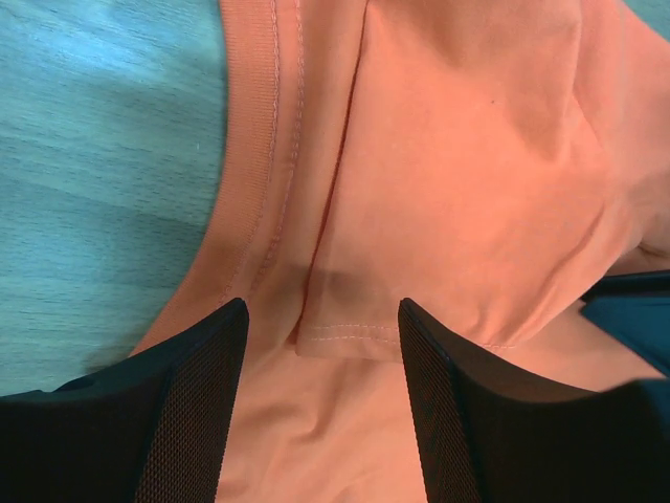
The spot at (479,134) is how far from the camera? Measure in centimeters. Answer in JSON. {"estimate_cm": 17.1}
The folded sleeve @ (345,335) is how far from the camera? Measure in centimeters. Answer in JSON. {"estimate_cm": 17.6}
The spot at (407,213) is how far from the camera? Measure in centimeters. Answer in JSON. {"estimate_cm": 17.0}
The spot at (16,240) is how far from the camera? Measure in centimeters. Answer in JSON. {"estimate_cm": 13.3}
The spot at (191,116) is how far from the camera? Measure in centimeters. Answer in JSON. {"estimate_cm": 13.9}
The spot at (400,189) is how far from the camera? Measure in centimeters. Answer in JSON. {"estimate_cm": 16.5}
